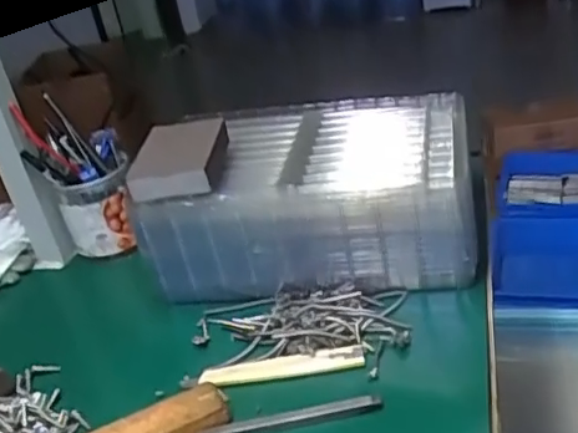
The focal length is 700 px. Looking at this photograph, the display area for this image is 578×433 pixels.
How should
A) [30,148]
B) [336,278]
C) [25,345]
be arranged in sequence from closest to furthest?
[336,278] → [30,148] → [25,345]

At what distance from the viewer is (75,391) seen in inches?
32.09

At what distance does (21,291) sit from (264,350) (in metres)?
0.305

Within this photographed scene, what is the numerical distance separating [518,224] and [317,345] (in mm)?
1171

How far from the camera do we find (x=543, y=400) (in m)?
0.795

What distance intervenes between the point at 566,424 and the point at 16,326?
59.9 centimetres

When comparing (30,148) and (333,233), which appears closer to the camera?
(333,233)

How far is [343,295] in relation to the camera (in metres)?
0.563

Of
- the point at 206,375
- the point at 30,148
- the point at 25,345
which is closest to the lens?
the point at 206,375

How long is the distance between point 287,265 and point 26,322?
0.330 meters

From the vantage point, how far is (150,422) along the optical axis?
473 mm

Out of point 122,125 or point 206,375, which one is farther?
point 122,125

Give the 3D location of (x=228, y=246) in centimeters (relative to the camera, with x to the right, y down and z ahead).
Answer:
(-4.9, 2.5, 56.9)

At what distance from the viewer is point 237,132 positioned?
0.644 meters

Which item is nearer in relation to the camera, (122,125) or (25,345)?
(25,345)

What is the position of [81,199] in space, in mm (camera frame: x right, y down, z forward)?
(-198, -16, 673)

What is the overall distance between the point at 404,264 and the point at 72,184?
0.316 metres

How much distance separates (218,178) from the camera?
57.5cm

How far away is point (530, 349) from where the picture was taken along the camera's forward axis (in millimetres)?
885

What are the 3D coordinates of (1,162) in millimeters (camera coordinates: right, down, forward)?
(-266, -50, 654)

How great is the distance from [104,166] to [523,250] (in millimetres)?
1121

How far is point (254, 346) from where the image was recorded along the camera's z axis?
53.8 centimetres

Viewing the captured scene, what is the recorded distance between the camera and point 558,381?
32.23 inches
